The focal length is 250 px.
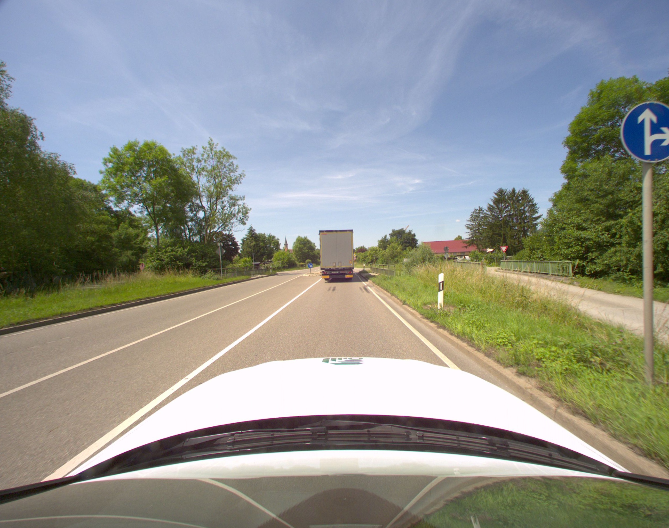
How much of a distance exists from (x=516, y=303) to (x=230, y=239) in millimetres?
81124

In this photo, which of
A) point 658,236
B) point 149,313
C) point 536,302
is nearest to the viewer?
point 536,302

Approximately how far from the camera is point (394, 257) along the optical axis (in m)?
55.8

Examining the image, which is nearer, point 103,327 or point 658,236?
point 103,327

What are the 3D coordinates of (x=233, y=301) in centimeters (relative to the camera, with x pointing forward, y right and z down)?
(1046, -439, 160)

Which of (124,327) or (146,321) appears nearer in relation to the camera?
(124,327)

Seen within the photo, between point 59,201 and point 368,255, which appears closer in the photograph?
point 59,201

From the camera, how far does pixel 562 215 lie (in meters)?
17.2

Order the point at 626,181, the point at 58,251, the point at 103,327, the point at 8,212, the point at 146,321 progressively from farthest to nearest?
the point at 58,251
the point at 626,181
the point at 8,212
the point at 146,321
the point at 103,327

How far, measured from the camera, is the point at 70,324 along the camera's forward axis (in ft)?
23.1

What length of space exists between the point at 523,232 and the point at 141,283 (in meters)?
91.0

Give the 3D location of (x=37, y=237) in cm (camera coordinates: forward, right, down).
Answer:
(1342, -1617, -134)

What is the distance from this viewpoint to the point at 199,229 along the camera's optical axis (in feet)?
104

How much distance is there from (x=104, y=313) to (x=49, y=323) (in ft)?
4.95

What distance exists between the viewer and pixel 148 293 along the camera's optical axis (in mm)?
11689

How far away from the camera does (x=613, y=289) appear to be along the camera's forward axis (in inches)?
457

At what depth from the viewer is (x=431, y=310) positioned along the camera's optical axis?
20.9 ft

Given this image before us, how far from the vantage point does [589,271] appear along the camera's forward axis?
1526 cm

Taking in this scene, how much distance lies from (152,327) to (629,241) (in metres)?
20.5

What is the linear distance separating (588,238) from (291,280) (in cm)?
2087

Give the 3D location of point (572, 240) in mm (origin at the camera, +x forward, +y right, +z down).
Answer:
(15948, 14874, -1382)

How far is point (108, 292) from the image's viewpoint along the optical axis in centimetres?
1154

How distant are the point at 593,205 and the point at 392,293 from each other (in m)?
15.2
